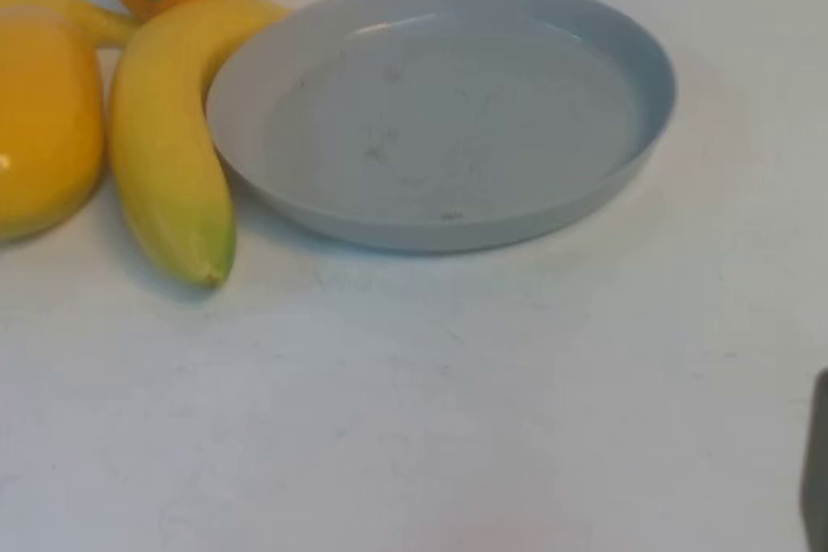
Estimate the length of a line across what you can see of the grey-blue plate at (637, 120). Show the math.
Real size ≈ 16.5 cm
Edge pixels: (209, 115), (671, 115)
Size in pixels = 671 - 209 = 462 px
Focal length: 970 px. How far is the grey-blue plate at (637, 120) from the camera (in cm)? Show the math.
Depth = focal length · real size / size in pixels = 970 · 16.5 / 462 = 34.6 cm
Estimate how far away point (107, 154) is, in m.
0.351
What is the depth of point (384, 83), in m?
0.387
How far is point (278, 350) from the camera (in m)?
0.288
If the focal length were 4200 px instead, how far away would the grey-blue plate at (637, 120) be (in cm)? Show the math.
Depth = focal length · real size / size in pixels = 4200 · 16.5 / 462 = 150.0 cm
